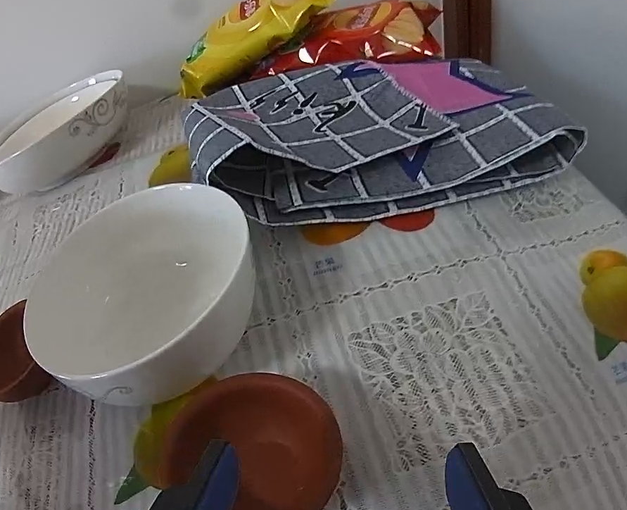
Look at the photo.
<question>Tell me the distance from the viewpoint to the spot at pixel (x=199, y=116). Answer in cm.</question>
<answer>Approximately 30.1 cm</answer>
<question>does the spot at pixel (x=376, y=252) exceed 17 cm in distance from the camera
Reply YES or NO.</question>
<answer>YES</answer>
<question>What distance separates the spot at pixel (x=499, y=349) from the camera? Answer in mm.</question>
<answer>Approximately 190 mm</answer>
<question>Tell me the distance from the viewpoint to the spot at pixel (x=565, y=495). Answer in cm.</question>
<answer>Approximately 13.4 cm</answer>
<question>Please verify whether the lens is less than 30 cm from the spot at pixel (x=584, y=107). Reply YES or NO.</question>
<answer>NO</answer>
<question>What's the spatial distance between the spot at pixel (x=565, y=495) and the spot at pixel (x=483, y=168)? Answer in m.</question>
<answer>Approximately 0.189 m</answer>
